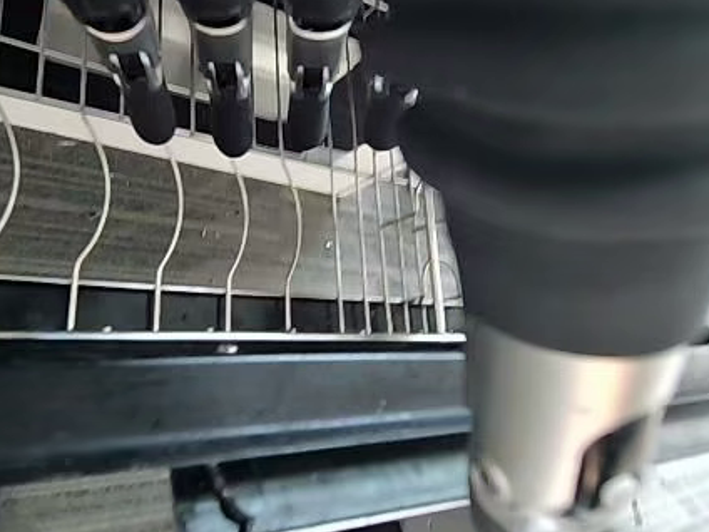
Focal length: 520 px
What is the distance between the camera and the spot at pixel [557, 430]? 7.6 cm.
The spot at pixel [689, 15] or the spot at pixel [656, 382]: which one is farther away from the camera? The spot at pixel [656, 382].
Distance, the spot at pixel [656, 382] to the spot at pixel [571, 317]? 1.7 cm.
What depth would a depth sensor at the camera report for the spot at pixel [657, 380]? 7.2 cm.
Tell me the distance from the viewpoint to the spot at pixel [82, 442]. 10.3 cm.
Please report the distance between the lens and the spot at pixel [571, 317]. 6.6 cm.
